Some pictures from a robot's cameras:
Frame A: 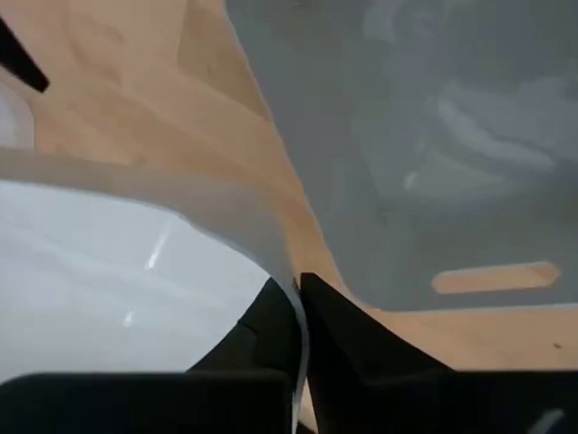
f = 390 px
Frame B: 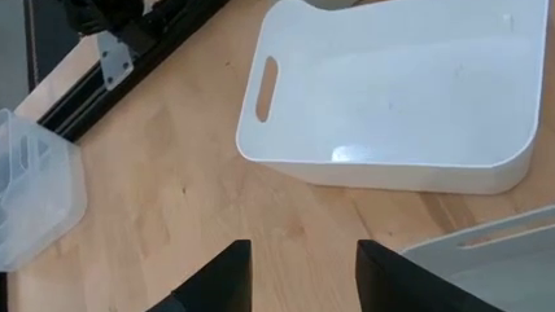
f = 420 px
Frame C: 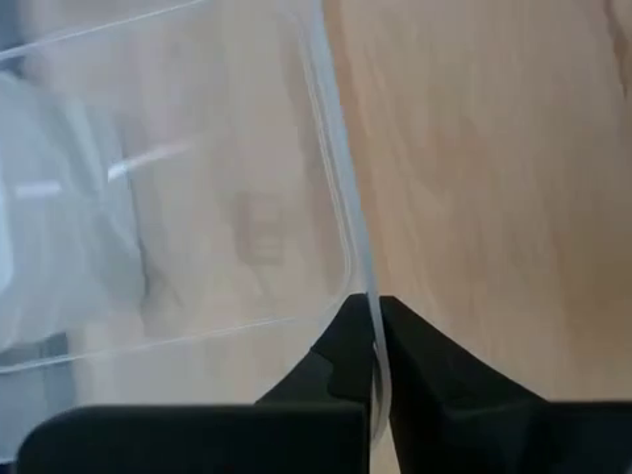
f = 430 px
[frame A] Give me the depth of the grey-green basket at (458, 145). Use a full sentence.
The camera is separated from the grey-green basket at (458, 145) by 23.1 cm.
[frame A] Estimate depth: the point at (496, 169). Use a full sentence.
The point at (496, 169) has a depth from the camera of 22.8 cm.
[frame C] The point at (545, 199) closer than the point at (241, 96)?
yes
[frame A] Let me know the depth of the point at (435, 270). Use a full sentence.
The camera sees the point at (435, 270) at a depth of 22.8 cm.
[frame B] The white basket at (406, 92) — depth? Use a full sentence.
The depth of the white basket at (406, 92) is 34.0 cm.
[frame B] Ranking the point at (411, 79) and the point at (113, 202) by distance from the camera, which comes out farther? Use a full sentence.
Looking at the point at (411, 79) and the point at (113, 202), the one further back is the point at (113, 202).
